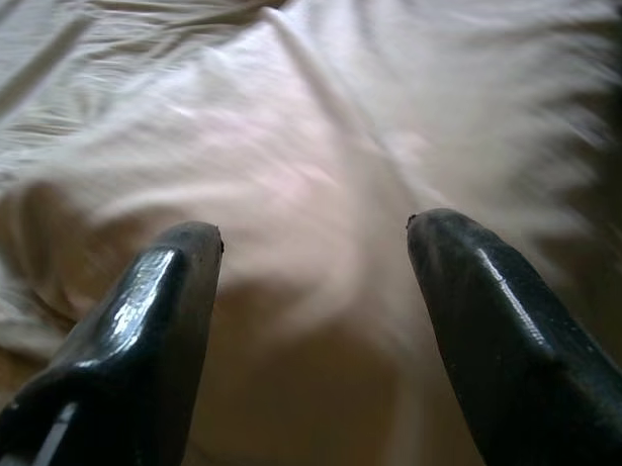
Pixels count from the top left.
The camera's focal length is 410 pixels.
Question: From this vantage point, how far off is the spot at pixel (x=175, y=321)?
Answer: 0.064 m.

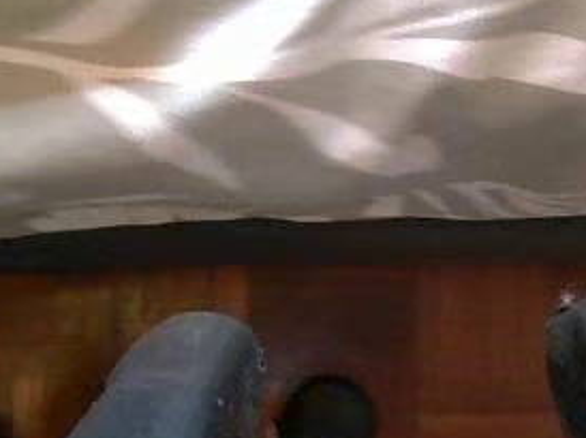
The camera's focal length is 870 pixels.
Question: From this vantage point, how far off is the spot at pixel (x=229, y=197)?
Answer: 0.282 m.

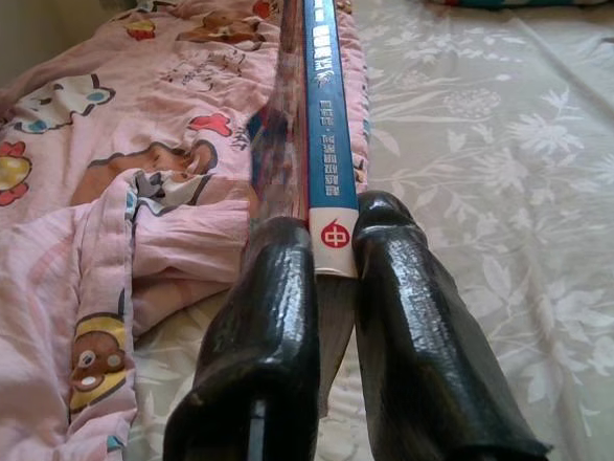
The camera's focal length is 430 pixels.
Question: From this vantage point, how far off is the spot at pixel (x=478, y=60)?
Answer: 0.725 m.

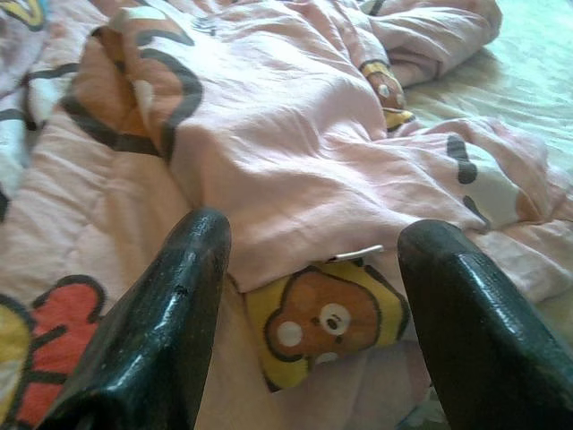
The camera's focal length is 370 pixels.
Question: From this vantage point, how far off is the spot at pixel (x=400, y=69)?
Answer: 0.363 m.

